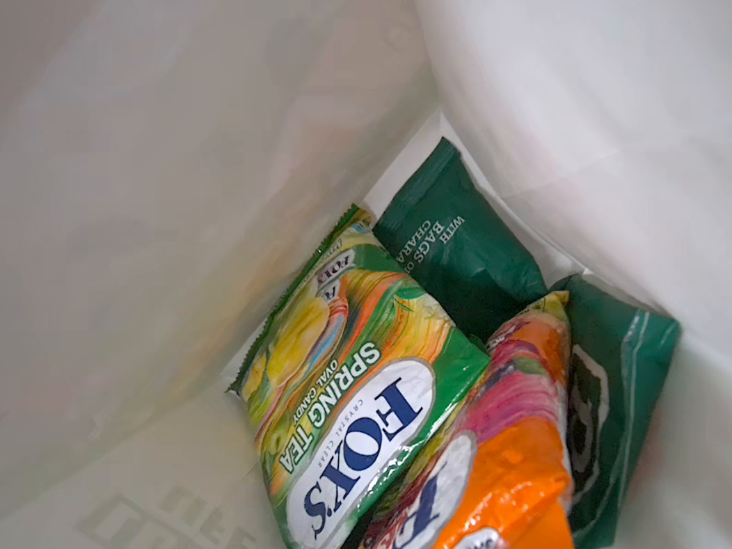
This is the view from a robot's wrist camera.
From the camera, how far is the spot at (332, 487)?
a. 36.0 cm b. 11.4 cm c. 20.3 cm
c

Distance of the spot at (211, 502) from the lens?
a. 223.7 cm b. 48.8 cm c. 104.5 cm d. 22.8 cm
d

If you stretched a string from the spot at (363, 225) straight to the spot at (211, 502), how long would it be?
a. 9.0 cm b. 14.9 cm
b

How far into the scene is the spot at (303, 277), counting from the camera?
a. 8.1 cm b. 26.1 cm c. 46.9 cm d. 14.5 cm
b

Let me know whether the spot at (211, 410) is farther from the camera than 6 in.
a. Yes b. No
a

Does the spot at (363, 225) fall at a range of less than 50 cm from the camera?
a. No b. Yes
b

